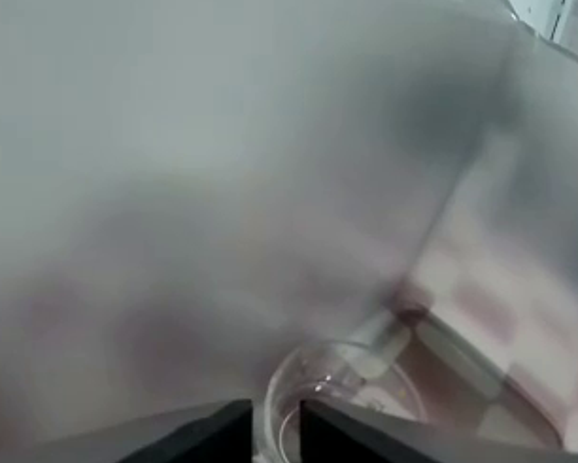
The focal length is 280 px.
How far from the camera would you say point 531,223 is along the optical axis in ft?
0.984

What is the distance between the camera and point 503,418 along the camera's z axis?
0.191m

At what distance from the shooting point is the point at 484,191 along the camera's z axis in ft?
1.039

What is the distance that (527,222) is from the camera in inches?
11.89

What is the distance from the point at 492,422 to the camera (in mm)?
190

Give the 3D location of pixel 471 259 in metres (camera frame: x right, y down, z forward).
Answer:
(0.234, 0.032, 0.332)

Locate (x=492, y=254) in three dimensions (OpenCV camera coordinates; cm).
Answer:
(26.1, 2.4, 32.4)

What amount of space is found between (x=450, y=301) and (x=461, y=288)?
32 millimetres

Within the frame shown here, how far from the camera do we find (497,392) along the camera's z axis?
212 millimetres

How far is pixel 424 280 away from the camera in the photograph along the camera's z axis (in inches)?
12.26

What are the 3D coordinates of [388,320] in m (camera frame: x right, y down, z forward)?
(0.101, 0.088, 0.270)

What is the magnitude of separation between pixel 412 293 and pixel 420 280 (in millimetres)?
23

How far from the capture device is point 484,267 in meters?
0.325

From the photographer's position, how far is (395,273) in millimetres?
273

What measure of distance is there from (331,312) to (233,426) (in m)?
0.157
